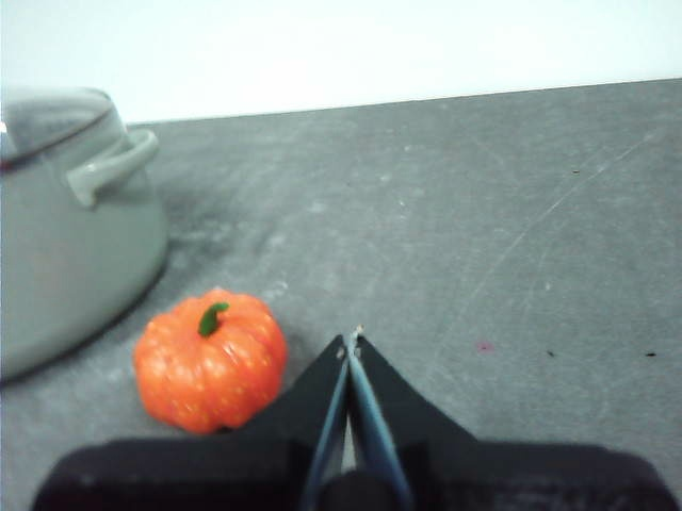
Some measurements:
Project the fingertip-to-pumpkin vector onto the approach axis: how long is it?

9.3 cm ahead.

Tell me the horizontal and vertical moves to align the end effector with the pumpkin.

Needs 7.0 cm left and 6.9 cm down to point at the pumpkin.

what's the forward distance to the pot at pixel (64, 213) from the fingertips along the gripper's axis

Approximately 17.0 cm.

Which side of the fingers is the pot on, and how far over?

Roughly 17.4 cm left.

